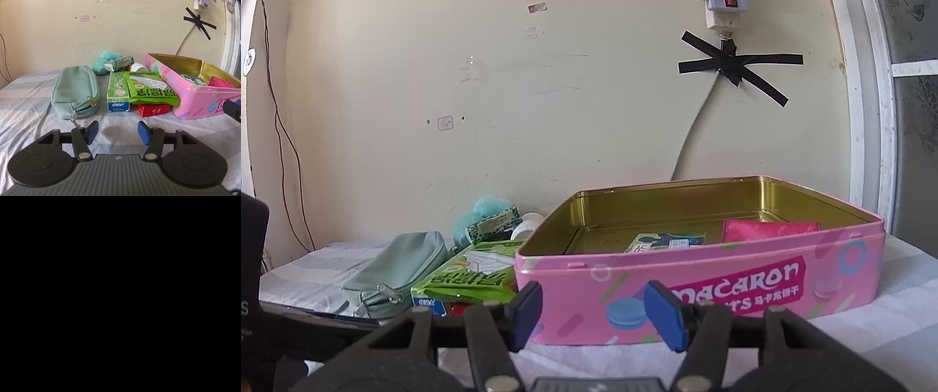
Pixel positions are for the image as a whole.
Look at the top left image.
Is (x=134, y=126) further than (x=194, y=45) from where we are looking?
No

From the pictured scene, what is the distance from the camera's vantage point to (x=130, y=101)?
17.0 cm

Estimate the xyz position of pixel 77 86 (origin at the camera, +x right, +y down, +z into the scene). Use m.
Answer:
(-0.096, -0.025, 0.259)

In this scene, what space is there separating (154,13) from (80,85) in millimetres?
394

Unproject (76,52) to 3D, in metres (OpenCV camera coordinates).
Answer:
(-0.173, -0.188, 0.424)

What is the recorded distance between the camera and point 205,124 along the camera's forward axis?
164mm

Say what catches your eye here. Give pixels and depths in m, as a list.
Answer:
- pink macaron tin (195, 99): 0.155 m
- mint zip pouch (75, 90): 0.241 m
- white-capped bottle (138, 66): 0.303 m
- green toothpaste box (118, 92): 0.211 m
- striped bedsheet (30, 96): 0.260 m
- red box (153, 110): 0.191 m

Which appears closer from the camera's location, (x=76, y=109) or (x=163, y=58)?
(x=76, y=109)

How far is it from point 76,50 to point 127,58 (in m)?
0.245

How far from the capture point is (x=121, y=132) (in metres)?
0.169

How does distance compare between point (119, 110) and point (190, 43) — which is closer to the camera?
point (119, 110)

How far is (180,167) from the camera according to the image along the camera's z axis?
1.82 inches

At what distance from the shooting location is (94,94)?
0.220 meters

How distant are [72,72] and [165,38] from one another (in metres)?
0.388

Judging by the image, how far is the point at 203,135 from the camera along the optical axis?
5.67 inches

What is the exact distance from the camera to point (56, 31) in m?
0.364

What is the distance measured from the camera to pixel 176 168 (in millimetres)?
46

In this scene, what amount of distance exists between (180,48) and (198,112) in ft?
1.228
